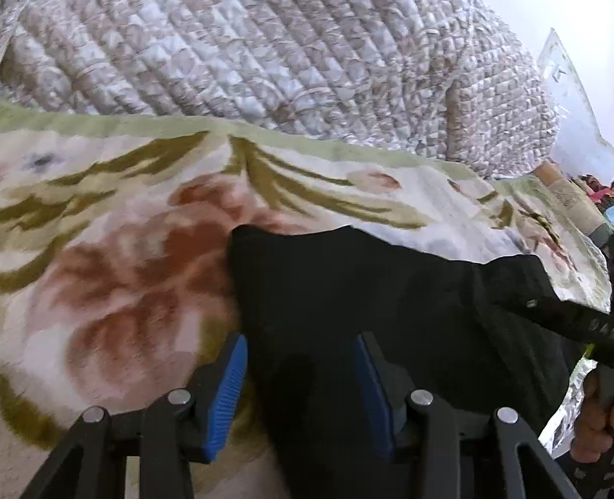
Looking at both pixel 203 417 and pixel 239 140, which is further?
pixel 239 140

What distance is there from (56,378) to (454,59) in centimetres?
69.0

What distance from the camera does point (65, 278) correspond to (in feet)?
0.469

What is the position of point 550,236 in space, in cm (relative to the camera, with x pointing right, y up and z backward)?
(61.6, 4.0, -57.2)

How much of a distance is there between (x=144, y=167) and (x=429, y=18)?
0.502 meters

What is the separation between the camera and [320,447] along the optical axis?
0.115m

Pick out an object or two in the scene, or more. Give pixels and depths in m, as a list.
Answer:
- quilted grey-white bedspread (253, 32): 0.355 m
- floral blanket (83, 267): 0.155 m

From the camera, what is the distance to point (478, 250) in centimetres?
37.2

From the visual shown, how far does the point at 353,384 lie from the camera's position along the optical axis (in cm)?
14.2

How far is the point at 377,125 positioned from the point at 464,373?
484 mm

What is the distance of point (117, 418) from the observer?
6.5 cm

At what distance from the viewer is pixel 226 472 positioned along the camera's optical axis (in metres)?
0.100

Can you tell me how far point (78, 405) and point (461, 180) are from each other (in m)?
0.665

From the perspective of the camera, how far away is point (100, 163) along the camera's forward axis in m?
0.228

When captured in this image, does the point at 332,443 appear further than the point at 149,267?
No

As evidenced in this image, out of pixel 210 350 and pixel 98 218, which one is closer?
pixel 210 350

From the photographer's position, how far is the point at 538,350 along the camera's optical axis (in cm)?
22.1

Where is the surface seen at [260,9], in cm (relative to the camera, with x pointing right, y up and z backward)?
(-6.5, 36.1, -33.7)
